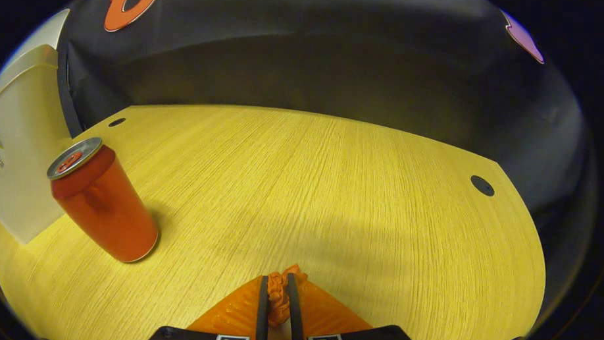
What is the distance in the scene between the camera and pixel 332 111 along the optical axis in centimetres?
40.8

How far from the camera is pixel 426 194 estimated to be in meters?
0.24

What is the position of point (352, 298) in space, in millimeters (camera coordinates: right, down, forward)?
(41, 107, 128)

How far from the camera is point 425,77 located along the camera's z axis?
0.29 m

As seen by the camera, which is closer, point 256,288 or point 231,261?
point 256,288

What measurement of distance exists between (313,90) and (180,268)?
0.38 meters

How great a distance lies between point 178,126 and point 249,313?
38.6cm

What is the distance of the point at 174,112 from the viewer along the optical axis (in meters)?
0.41

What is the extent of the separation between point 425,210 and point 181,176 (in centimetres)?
29.6

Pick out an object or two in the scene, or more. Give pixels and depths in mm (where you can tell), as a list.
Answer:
- can (104, 209): 92 mm
- small orange crumpled paper (278, 292): 112 mm
- bin (18, 146)
- wooden table (318, 199): 216 mm

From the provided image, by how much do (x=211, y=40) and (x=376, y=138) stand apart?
371 millimetres

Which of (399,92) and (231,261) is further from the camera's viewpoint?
(399,92)

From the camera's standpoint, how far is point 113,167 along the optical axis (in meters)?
0.10

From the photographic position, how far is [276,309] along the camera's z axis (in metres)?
0.10

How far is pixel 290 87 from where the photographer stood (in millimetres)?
381

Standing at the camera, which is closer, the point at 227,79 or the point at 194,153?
the point at 194,153

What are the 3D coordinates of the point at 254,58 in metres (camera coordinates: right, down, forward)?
(-0.080, -0.238, 0.337)

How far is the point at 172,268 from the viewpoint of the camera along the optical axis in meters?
0.13
